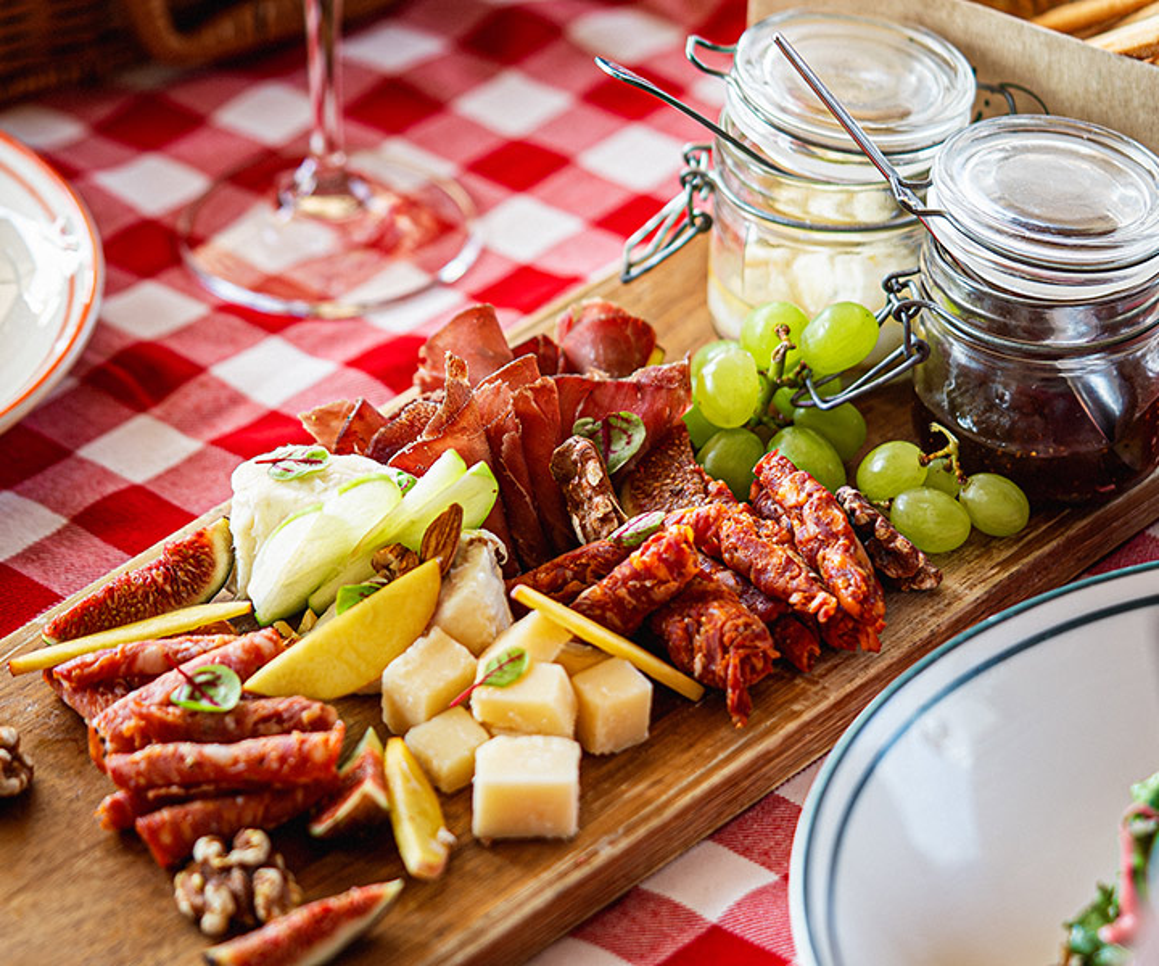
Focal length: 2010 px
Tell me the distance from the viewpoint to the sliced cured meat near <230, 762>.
roughly 19.3 inches

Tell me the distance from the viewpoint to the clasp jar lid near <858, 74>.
roughly 24.7 inches

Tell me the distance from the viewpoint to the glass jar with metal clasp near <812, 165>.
roughly 24.0 inches

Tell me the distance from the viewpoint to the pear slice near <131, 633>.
roughly 21.1 inches

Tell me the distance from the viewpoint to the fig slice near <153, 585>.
roughly 21.8 inches

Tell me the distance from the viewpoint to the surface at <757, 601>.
roughly 21.3 inches

